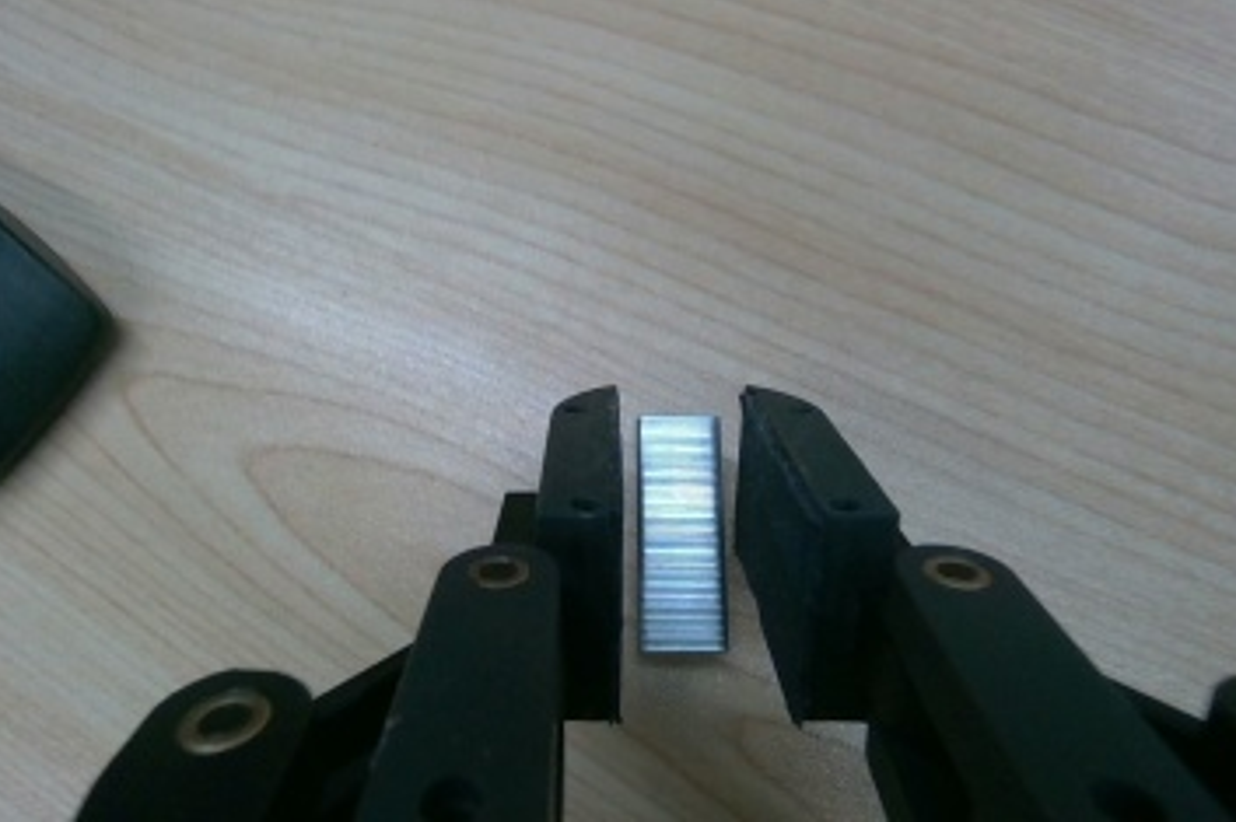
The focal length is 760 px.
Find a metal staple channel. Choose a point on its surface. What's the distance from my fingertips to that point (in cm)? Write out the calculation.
Where the fingertips would meet: at (675, 445), depth ≈ 11.2 cm
Metal staple channel: at (684, 627), depth ≈ 10.2 cm
Ahead = object depth − fingertip depth = 10.2 − 11.2 = -1.0 cm
Right of the fingertips ≈ 0.0 cm
Down from the fingertips ≈ 2.4 cm
Total distance = √(ahead² + right² + down²) = √((-1.0)² + 0.0² + 2.4²) = 2.6 cm
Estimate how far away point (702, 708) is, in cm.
11.3
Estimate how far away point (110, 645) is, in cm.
12.0
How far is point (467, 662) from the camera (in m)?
0.058
